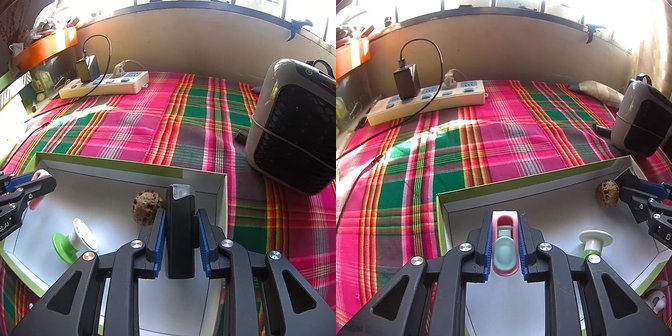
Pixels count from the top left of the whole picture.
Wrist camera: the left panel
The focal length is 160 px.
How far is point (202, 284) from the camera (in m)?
0.108
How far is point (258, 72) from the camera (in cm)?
33.8
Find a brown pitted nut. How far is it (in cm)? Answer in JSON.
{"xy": [146, 207], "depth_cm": 12.3}
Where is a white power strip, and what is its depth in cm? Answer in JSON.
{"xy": [106, 84], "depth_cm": 27.7}
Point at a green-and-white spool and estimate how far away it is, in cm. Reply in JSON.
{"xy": [76, 241], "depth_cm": 10.2}
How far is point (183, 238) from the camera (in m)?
0.095
